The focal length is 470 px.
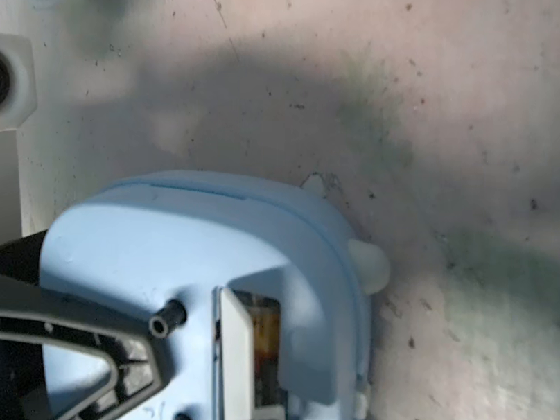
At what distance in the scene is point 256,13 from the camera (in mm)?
151

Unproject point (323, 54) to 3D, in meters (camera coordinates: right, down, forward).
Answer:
(0.012, -0.042, 0.135)

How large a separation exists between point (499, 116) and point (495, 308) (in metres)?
0.041

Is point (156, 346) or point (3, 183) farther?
point (3, 183)

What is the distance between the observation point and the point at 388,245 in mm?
131

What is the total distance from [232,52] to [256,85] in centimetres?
1.7

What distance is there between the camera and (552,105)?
97 mm

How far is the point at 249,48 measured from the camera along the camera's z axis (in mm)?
156

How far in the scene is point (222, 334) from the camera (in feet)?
0.359

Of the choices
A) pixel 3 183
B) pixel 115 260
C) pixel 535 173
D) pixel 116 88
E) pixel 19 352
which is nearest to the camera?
pixel 535 173

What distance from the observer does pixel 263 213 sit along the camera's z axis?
0.369 feet

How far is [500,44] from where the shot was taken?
0.334 feet

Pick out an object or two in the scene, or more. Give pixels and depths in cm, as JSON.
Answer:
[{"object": "battery", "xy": [267, 328], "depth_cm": 10.4}]

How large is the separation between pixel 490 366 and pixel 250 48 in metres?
0.111

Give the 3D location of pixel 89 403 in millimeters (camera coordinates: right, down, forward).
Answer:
(-53, 49, 129)

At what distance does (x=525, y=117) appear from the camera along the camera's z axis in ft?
0.332

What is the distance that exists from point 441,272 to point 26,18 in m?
0.331

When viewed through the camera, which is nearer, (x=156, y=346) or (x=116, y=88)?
(x=156, y=346)
